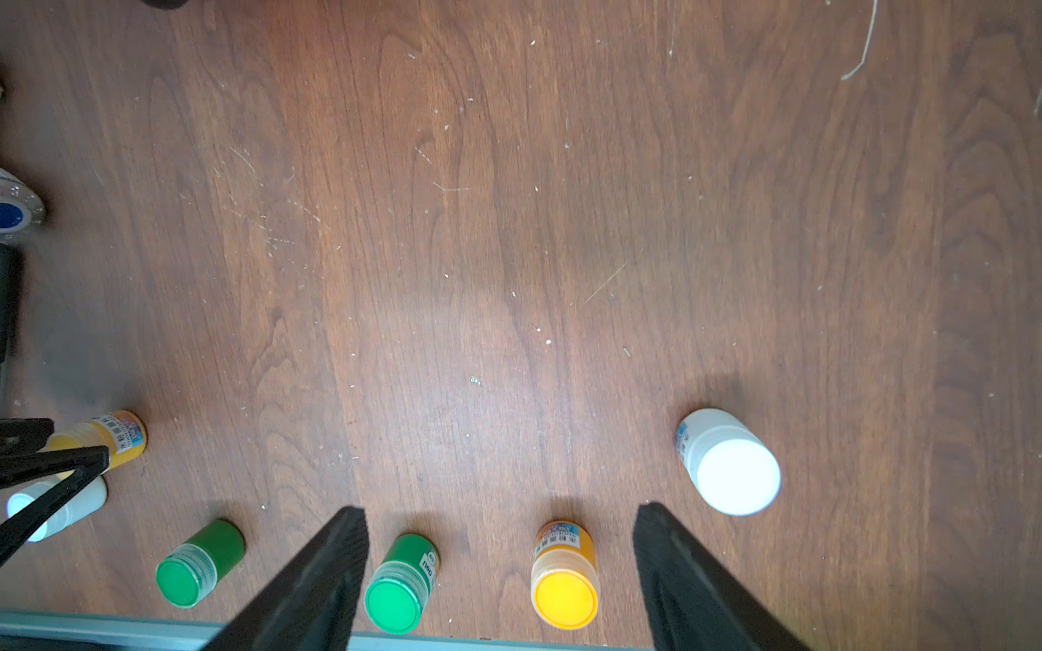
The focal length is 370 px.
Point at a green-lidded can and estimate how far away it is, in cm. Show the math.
Location: (399, 588)
Endpoints: (375, 571), (429, 595)
Size in the image = sqrt((429 - 375)**2 + (595 - 571)**2) = 59 px
Actual size ~ 3.2 cm
Distance from the camera = focal length * actual size / size in the image = 370 * 3.2 / 59 = 20.1 cm
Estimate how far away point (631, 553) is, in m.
0.20
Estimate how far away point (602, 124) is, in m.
0.17
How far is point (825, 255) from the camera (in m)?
0.17
